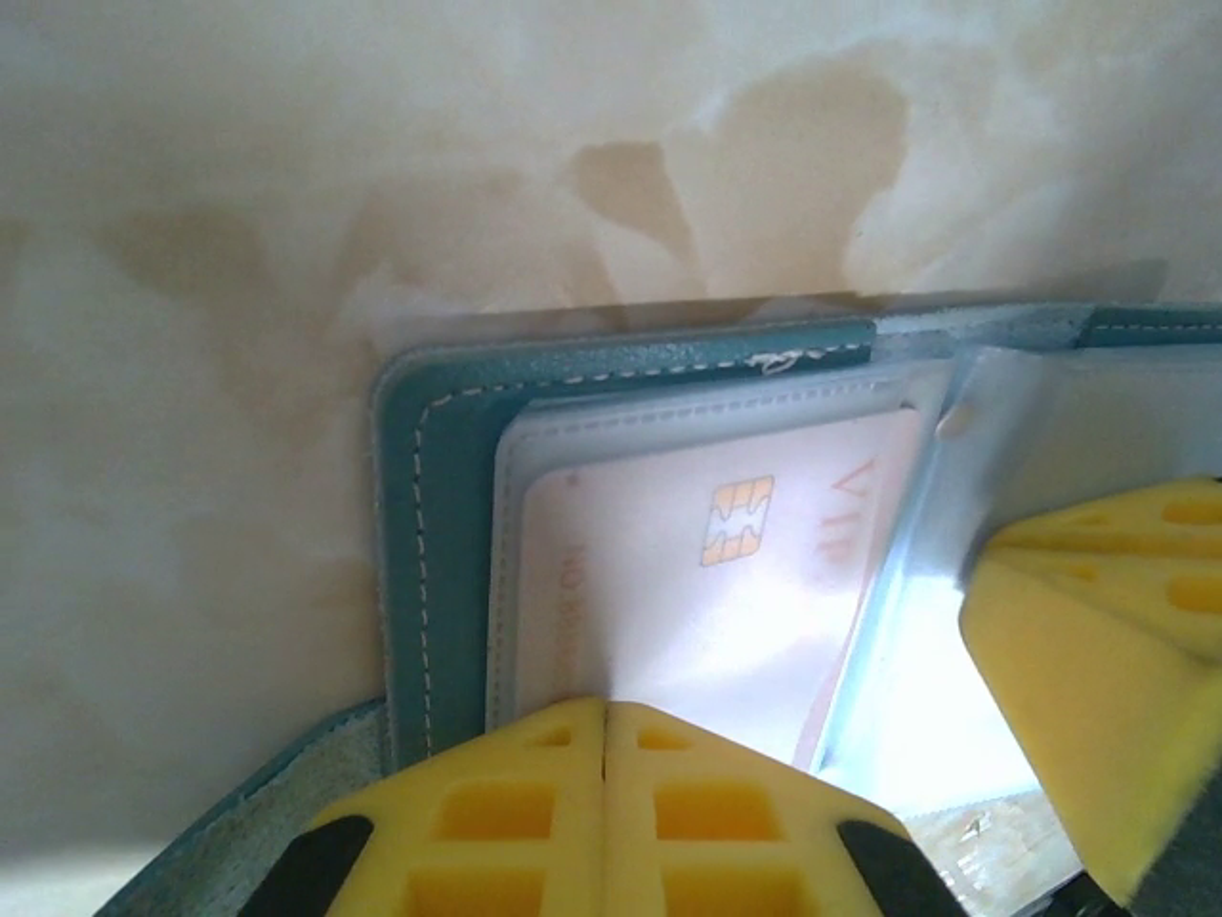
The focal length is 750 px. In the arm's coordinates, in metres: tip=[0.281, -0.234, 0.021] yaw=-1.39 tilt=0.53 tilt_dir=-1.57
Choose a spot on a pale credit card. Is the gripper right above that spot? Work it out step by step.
Pale credit card: at (694, 581)
Going straight down, the gripper lands at: (572, 692)
Error right in the image ≈ 0.013 m
Error up in the image ≈ 0.020 m
Image right, in the arm's axes = (cos(yaw), sin(yaw)) = (cos(-1.39), sin(-1.39)) = (0.180, -0.984)
Image up, in the arm's axes = (-sin(yaw), cos(yaw)) = (0.984, 0.180)
Move = error right × image right + error up × image up = 0.013 × (0.180, -0.984) + 0.020 × (0.984, 0.180) = (0.022, -0.009) m
Goal = tip + move = (0.281, -0.234) + (0.022, -0.009) = (0.303, -0.243) m
Distance to move = √(0.022² + (-0.009)²) = 0.024 m
Lined up (within 0.02 m)? 0.024 ≥ 0.02, so no
